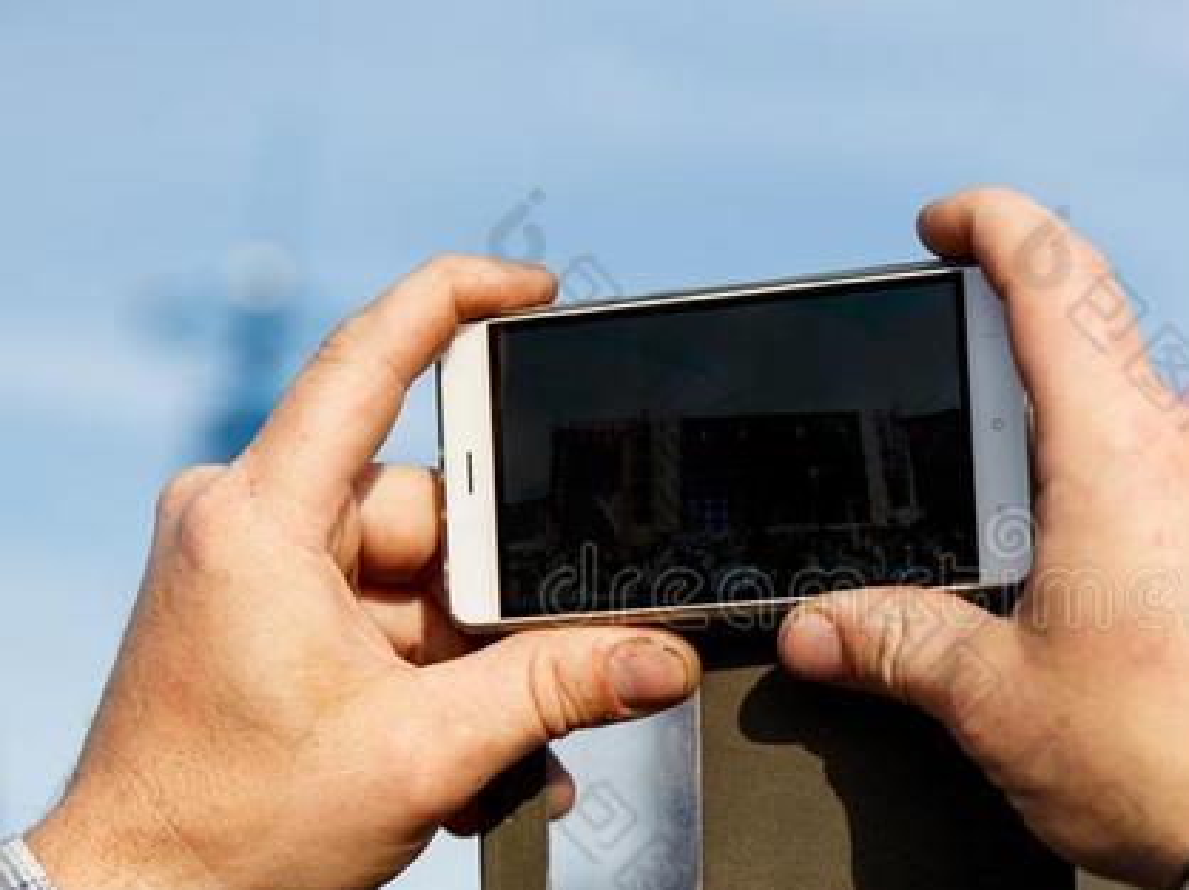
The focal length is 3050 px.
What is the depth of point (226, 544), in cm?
79.1
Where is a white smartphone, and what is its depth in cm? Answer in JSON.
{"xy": [735, 447], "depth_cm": 80.2}
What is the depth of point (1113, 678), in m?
0.702
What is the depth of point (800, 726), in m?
0.788
